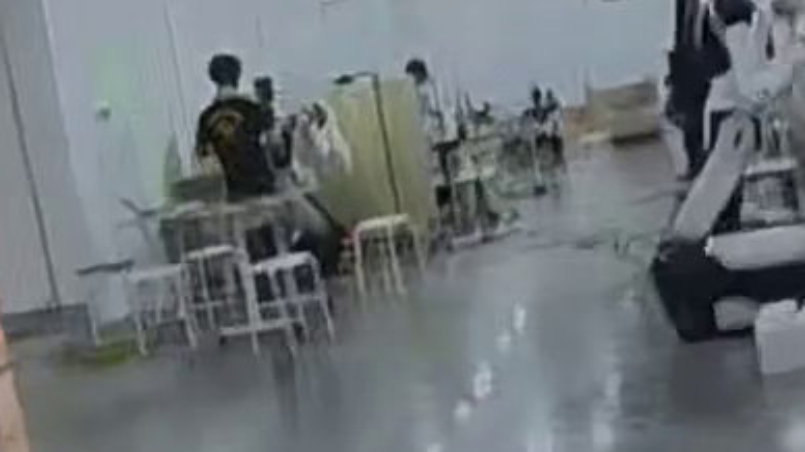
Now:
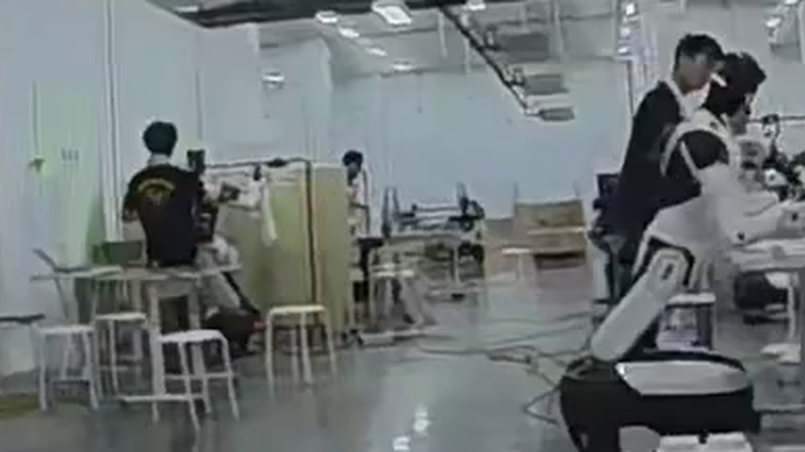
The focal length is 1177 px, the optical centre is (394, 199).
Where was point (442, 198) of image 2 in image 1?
[514, 92]
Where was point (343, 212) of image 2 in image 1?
[415, 120]
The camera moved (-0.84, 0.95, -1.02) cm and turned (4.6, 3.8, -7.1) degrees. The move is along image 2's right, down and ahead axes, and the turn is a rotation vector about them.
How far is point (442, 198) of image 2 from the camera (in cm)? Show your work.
Same point in image 1: (514, 92)
Lens distortion: small
With the camera's turn undone = (514, 92) rotated by (-4.6, -3.8, 7.1) degrees = (442, 198)
Parallax in x = 442 − 442 = 0 px, too small to triangulate
Estimated depth ≈ 815.8 cm
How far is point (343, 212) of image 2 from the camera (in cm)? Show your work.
Same point in image 1: (415, 120)
Lens distortion: small
With the camera's turn undone = (415, 120) rotated by (-4.6, -3.8, 7.1) degrees = (341, 213)
Parallax in x = 341 − 343 = -2 px, too small to triangulate
Estimated depth ≈ 785.6 cm
